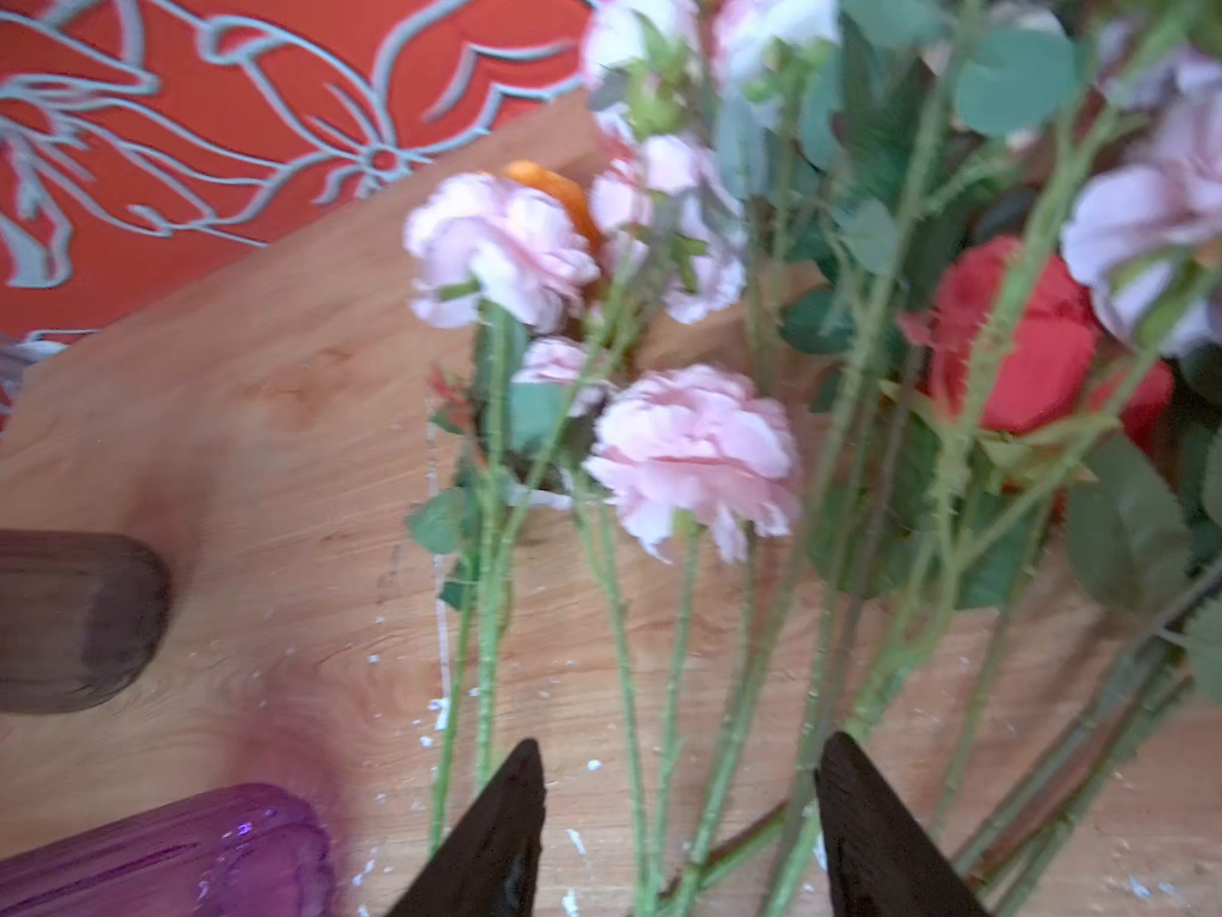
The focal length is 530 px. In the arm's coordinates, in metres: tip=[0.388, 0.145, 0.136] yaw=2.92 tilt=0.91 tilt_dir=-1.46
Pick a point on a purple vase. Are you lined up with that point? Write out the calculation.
Purple vase: pixel (206, 874)
Where the gripper would land if lowered straight down: (804, 718)
Error right in the image ~ -0.233 m
Error up in the image ~ -0.054 m
Image right, in the arm's axes = (cos(yaw), sin(yaw)) = (cos(2.92), sin(2.92)) = (-0.976, 0.220)
Image up, in the arm's axes = (-sin(yaw), cos(yaw)) = (-0.220, -0.976)
Move = error right * image right + error up * image up = -0.233 * (-0.976, 0.220) + (-0.054) * (-0.220, -0.976) = (0.239, 0.001) m
New position = tip + move = (0.388, 0.145) + (0.239, 0.001) = (0.627, 0.146) m
Distance to move = sqrt(0.239**2 + 0.001**2) = 0.239 m
Lined up (within 0.02 m)? 0.239 >= 0.02, so no
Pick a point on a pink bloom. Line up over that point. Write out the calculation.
Pink bloom: pixel (696, 449)
Where the gripper would land if lowered straight down: (804, 718)
Error right in the image ~ -0.017 m
Error up in the image ~ 0.079 m
Image right, in the arm's axes = (cos(yaw), sin(yaw)) = (cos(2.92), sin(2.92)) = (-0.976, 0.220)
Image up, in the arm's axes = (-sin(yaw), cos(yaw)) = (-0.220, -0.976)
Move = error right * image right + error up * image up = -0.017 * (-0.976, 0.220) + 0.079 * (-0.220, -0.976) = (-0.001, -0.081) m
New position = tip + move = (0.388, 0.145) + (-0.001, -0.081) = (0.387, 0.064) m
Distance to move = sqrt((-0.001)**2 + (-0.081)**2) = 0.081 m
Already lined up (within 0.02 m)? 0.081 >= 0.02, so no
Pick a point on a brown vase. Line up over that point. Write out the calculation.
Brown vase: pixel (58, 575)
Where the gripper would land if lowered straight down: (804, 718)
Error right in the image ~ -0.413 m
Error up in the image ~ 0.068 m
Image right, in the arm's axes = (cos(yaw), sin(yaw)) = (cos(2.92), sin(2.92)) = (-0.976, 0.220)
Image up, in the arm's axes = (-sin(yaw), cos(yaw)) = (-0.220, -0.976)
Move = error right * image right + error up * image up = -0.413 * (-0.976, 0.220) + 0.068 * (-0.220, -0.976) = (0.388, -0.157) m
New position = tip + move = (0.388, 0.145) + (0.388, -0.157) = (0.776, -0.012) m
Distance to move = sqrt(0.388**2 + (-0.157)**2) = 0.419 m
Already lined up (within 0.02 m)? 0.419 >= 0.02, so no
